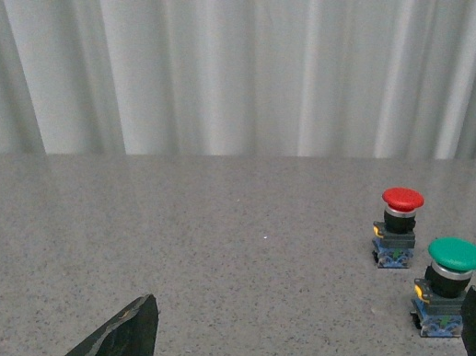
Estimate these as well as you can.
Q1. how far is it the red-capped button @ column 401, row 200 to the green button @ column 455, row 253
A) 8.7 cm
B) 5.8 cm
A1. A)

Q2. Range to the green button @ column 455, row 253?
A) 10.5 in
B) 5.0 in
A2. A)

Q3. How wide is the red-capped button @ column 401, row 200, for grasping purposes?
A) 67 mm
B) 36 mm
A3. B)

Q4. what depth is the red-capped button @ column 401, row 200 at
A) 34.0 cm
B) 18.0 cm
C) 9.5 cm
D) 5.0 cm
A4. A)

